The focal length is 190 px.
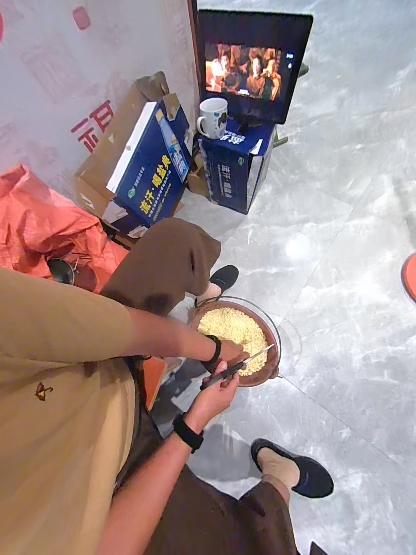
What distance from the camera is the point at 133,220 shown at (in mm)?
666

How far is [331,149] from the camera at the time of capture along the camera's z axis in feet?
3.342

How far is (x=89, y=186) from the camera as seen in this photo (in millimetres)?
589

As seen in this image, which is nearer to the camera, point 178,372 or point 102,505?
point 102,505

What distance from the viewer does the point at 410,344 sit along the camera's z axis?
69.9 cm

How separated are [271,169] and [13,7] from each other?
94.9 centimetres

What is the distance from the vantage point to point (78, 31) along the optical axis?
0.458 metres

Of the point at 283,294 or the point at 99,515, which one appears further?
the point at 283,294

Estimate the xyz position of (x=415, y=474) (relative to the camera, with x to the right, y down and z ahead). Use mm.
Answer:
(633, 602, 590)

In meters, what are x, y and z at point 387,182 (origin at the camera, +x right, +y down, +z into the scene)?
(0.860, -0.453, 0.926)

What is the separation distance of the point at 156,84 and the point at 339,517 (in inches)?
56.03

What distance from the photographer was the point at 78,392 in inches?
8.80

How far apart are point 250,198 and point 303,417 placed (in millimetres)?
843

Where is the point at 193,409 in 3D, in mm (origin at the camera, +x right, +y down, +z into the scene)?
(-27, 249, 364)

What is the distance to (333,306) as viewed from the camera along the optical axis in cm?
76.4

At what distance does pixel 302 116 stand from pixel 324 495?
5.518 ft

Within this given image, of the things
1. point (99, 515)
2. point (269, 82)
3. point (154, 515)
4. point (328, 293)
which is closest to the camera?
point (99, 515)

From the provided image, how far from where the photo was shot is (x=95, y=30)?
47.4cm

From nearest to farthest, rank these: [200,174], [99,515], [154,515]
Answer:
[99,515], [154,515], [200,174]

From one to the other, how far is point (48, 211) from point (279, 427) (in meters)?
0.981

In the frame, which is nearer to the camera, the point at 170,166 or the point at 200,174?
the point at 170,166

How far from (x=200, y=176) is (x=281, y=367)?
86.8cm

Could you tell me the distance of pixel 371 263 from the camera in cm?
81.0
